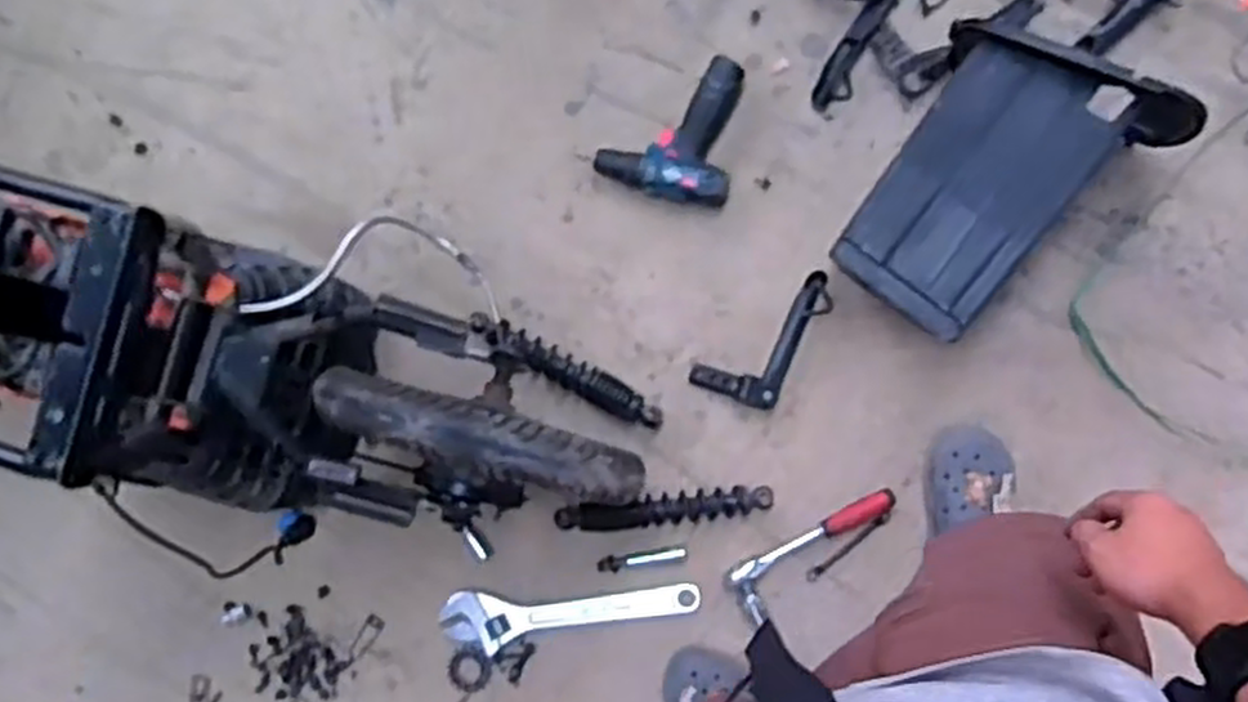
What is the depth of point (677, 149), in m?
1.291
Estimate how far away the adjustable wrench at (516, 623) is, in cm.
133.8
